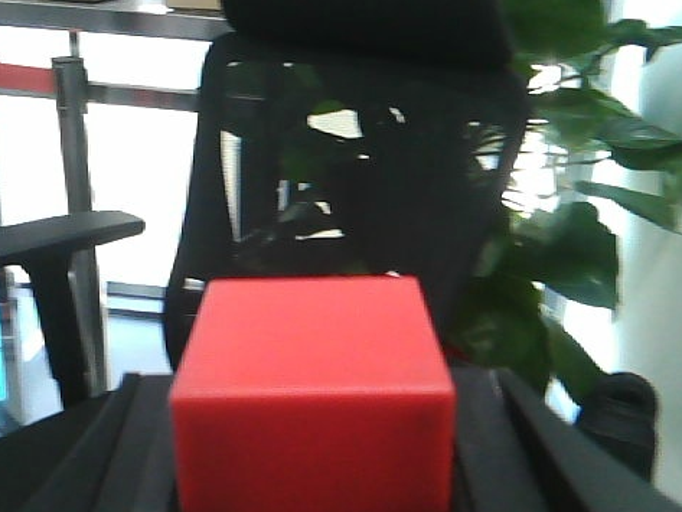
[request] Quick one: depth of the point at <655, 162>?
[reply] approx. 120.0 centimetres
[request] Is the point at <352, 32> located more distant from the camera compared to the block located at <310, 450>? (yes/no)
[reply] yes
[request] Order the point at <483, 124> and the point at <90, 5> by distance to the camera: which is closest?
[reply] the point at <483, 124>
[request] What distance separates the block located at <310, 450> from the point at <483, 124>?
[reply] approx. 75.8 centimetres
